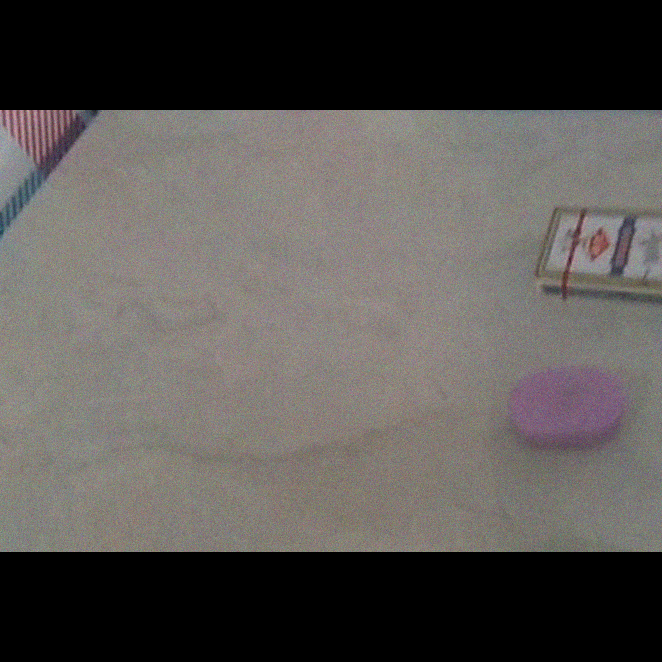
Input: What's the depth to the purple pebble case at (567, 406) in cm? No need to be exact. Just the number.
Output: 34
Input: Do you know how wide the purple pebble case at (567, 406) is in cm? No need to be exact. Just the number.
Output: 6
